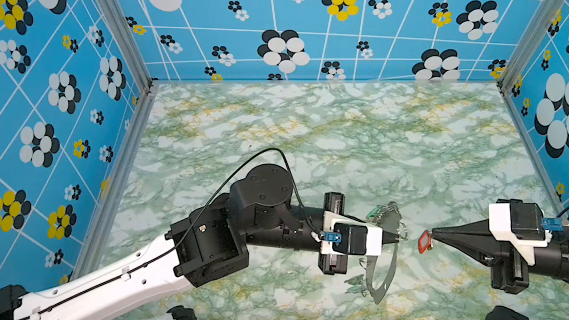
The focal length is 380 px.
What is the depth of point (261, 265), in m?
0.862
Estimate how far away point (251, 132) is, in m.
1.102
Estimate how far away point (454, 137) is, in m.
1.090
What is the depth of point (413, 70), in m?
1.229
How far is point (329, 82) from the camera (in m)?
1.254
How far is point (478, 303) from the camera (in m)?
0.809
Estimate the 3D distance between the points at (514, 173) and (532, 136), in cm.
19.6
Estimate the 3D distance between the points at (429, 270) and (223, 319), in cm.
46.3
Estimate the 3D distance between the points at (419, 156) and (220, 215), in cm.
70.7
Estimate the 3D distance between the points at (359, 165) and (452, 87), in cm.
43.4
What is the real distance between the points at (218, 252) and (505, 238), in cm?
31.7
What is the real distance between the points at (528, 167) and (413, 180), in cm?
32.6
